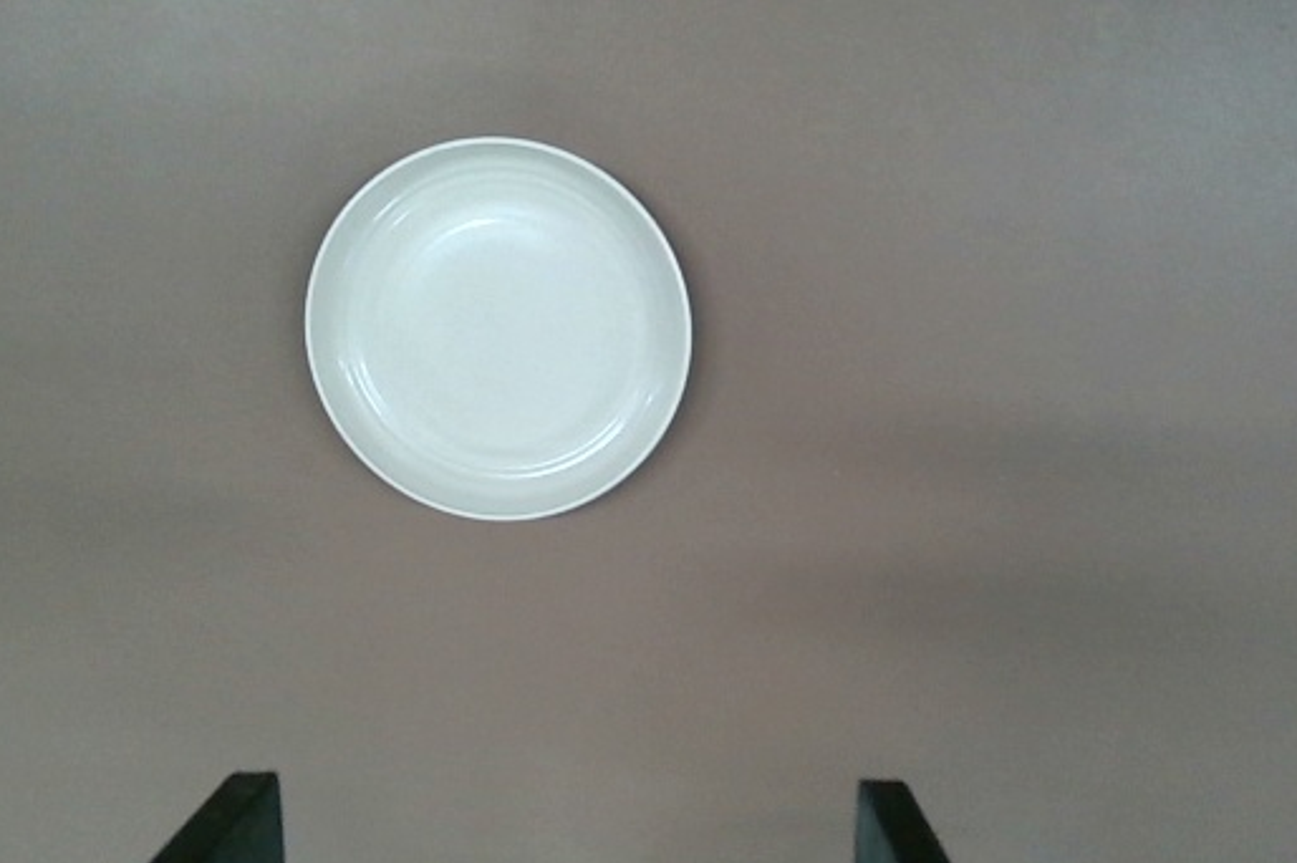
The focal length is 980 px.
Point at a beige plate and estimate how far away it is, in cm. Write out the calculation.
Position in the image: (498, 329)
Edges: (359, 190), (637, 468)
Span in the image = √((637 - 359)² + (468 - 190)²) = 393 px
Actual span ≈ 20.1 cm
Distance from the camera = focal length × actual span / span in the image = 980 × 20.1 / 393 = 50.1 cm
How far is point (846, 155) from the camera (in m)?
0.50
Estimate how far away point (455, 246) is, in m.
0.51
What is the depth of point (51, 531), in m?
0.56
